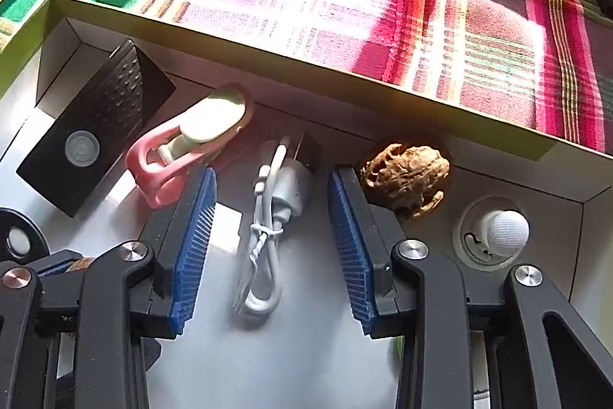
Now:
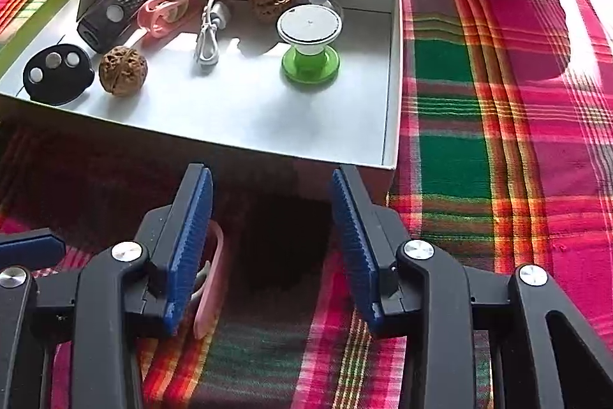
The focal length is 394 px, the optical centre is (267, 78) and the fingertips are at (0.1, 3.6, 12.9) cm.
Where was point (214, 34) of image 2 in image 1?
[277, 245]
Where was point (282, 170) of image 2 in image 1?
out of view
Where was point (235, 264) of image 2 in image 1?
out of view
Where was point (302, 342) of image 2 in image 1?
out of view
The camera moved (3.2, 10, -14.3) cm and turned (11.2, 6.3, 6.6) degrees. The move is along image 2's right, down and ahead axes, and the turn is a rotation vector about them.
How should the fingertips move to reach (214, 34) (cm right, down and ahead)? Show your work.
In image 1: (277, 245)
Lens distortion: small
Without the rotation = (277, 245) rotated by (-11.2, -6.3, -6.6) degrees = (258, 345)
Disparity in y = 345 - 34 = 311 px
Pixels from centre = 345 - 78 = 267 px
Depth = (focal length · move down - pixels from centre · move ahead) / disparity = (394 · 10 - 267 · (-14.3)) / 311 = (3940 - (-3818.1)) / 311 = 7758.1 / 311 = 24.9 cm
Right of the camera = (x - centre x) · depth / focal length = (214 - 267) · 24.9 / 394 = -3.3 cm
Down from the camera = (y - centre y) · depth / focal length = (34 - 78) · 24.9 / 394 = -2.8 cm
From the fingertips = (right, down, depth) - fingertips = (-3.3, -2.8, 24.9) - (0.1, 3.6, 12.9) = (-3.4, -6.4, 12.0) cm
Would the fingertips close on that exact spot? no
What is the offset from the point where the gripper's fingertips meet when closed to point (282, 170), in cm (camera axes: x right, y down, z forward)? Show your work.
In image 1: out of view, so can't triangulate
Depth ≈ 15.4 cm
Right of the camera = (x - centre x) · depth / focal length = (282 - 267) · 15.4 / 394 = 0.6 cm
Down from the camera = (y - centre y) · depth / focal length = (170 - 78) · 15.4 / 394 = 3.6 cm
From the fingertips = (right, down, depth) - fingertips = (0.6, 3.6, 15.4) - (0.1, 3.6, 12.9) = (0.5, 0.0, 2.5) cm
Would the fingertips close on that exact spot? no
